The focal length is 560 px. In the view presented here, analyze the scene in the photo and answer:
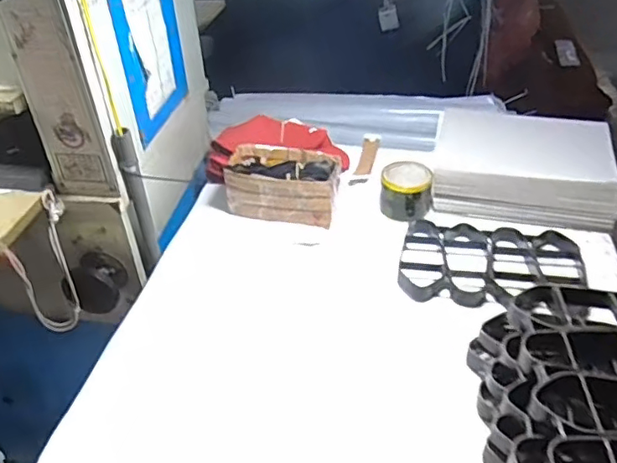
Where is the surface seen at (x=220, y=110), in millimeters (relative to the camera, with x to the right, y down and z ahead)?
(-327, -448, 2068)

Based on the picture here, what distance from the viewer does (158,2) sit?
98.1cm

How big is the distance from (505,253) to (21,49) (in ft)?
2.660

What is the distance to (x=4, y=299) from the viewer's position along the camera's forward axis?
1.062 metres

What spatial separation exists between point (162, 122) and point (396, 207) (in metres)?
0.459

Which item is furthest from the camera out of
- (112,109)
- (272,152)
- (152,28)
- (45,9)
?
(272,152)

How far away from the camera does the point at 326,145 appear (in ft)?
4.091

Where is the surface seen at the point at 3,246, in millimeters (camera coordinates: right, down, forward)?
(-432, 21, 778)

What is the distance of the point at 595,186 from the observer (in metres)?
0.960

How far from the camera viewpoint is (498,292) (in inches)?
33.91

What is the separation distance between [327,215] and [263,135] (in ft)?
1.080

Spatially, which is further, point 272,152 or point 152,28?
point 272,152

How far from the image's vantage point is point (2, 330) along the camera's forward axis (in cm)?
131.4

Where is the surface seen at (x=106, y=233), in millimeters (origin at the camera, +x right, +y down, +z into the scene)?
(-347, 4, 950)

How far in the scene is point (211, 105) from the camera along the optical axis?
2096mm

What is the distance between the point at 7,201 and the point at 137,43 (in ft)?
1.074

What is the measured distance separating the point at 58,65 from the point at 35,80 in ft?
0.155

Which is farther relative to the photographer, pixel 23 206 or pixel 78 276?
pixel 78 276

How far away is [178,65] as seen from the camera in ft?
3.564

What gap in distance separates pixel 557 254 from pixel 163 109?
2.398ft

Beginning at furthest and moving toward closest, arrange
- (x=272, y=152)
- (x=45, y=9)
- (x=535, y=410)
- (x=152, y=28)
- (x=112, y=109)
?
(x=272, y=152) > (x=152, y=28) > (x=112, y=109) > (x=45, y=9) > (x=535, y=410)

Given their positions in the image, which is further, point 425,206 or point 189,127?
point 189,127

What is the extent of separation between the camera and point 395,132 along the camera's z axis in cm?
186.0
